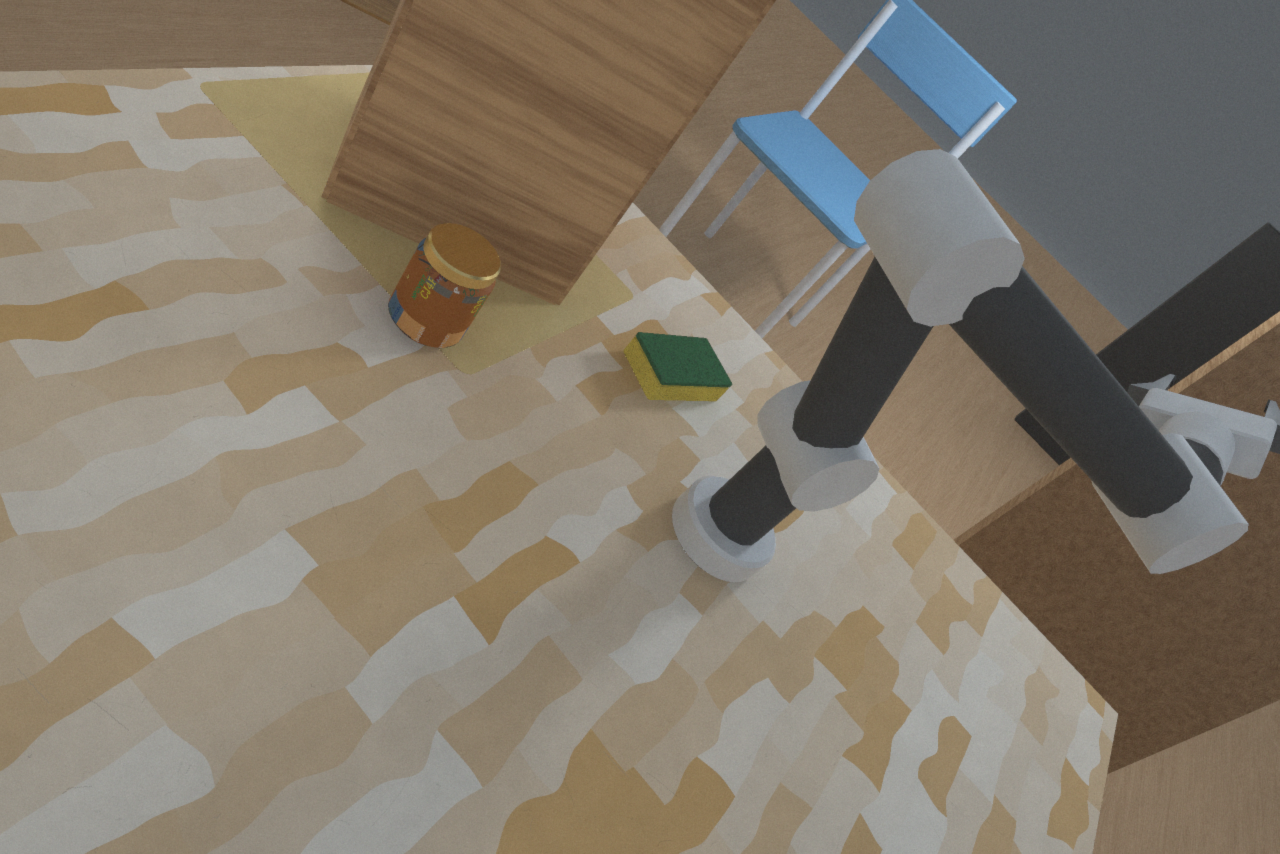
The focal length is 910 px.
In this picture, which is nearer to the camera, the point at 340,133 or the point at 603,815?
the point at 603,815

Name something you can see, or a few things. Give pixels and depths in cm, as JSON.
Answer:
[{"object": "sponge", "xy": [677, 367], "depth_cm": 99.3}]

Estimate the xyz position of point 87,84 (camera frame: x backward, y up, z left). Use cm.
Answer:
(-81.1, 30.7, 49.5)

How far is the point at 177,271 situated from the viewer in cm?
73.8

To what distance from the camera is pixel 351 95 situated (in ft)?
3.37

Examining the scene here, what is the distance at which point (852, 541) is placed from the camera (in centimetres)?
103.3

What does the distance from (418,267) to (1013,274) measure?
1.587 ft

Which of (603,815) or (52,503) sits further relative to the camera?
(603,815)

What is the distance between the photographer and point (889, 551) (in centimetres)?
106.2

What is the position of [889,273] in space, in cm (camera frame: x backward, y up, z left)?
(-61.1, 10.4, -16.8)

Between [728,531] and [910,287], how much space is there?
34.2 cm

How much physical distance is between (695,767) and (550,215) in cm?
53.7

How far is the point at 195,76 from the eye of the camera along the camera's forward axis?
0.90 m

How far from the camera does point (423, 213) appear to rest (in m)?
0.91

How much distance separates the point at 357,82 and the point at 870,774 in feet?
3.03

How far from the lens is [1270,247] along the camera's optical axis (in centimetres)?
267.5

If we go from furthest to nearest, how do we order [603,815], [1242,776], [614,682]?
1. [1242,776]
2. [614,682]
3. [603,815]

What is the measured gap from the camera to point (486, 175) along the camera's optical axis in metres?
0.88
